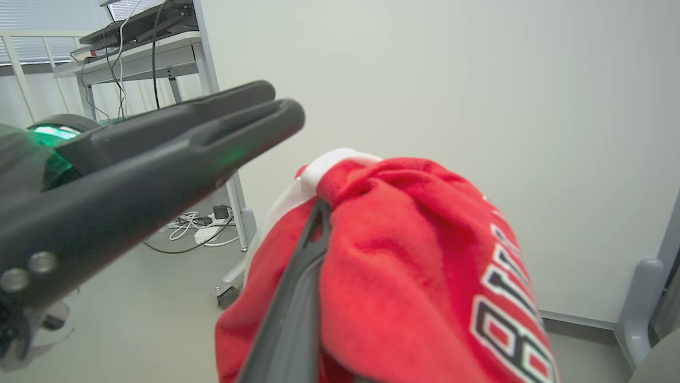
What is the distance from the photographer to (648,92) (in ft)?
1.36

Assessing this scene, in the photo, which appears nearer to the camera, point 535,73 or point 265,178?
point 535,73

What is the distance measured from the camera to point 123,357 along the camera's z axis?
0.71 meters

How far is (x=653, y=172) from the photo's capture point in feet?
1.47

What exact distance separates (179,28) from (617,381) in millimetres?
1445

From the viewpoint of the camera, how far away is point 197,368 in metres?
0.66

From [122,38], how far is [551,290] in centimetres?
153.9

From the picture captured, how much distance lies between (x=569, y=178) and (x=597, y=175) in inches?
1.63

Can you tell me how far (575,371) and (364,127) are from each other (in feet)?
2.21

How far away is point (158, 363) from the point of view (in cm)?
68.5

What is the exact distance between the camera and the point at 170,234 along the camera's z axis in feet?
4.33

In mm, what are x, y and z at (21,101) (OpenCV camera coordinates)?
(-1942, -549, 1624)

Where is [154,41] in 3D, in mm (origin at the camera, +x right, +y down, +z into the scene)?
(-586, -476, 878)

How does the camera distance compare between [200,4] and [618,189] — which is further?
[200,4]

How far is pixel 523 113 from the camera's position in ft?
1.64

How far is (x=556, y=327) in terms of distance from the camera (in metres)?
0.67

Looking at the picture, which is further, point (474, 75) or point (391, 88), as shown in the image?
point (391, 88)
